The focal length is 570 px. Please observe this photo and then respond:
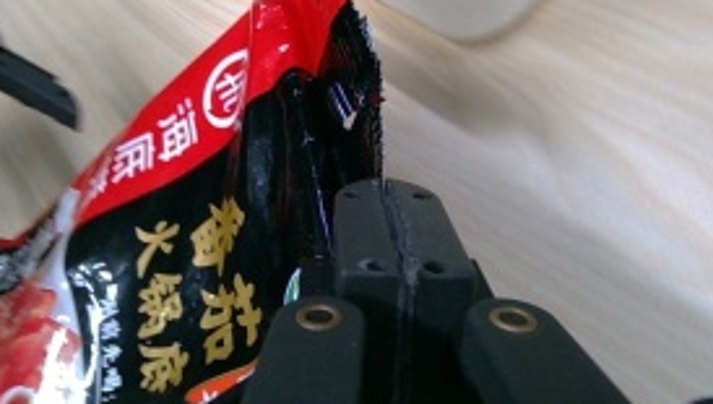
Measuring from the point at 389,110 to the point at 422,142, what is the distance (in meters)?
0.022

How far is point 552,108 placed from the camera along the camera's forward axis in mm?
204

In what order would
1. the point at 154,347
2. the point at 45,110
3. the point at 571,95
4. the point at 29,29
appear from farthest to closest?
the point at 29,29 > the point at 45,110 > the point at 571,95 > the point at 154,347

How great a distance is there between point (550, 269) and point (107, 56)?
273 millimetres

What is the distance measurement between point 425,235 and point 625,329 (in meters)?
0.108

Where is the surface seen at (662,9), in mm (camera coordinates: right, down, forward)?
(108, -69, 204)

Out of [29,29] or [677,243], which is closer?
[677,243]

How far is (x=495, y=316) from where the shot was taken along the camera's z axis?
2.83 inches

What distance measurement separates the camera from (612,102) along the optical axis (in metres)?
0.196

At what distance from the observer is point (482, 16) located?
0.207m

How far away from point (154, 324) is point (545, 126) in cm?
14.5

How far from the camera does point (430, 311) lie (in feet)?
0.256

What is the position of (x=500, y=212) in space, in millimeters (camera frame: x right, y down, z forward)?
(48, 3, 195)

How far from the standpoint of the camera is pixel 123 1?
0.342 meters

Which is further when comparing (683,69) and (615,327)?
(683,69)

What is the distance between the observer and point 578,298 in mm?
175

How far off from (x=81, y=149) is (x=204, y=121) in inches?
6.07

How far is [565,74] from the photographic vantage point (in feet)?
0.680

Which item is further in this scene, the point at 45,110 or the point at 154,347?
the point at 45,110

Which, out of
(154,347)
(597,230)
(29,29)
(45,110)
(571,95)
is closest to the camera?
(154,347)

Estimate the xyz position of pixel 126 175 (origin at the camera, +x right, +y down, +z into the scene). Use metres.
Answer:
(-0.077, -0.009, 0.184)

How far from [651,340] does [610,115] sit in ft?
0.245

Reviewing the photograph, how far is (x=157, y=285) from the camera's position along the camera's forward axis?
16.4 centimetres
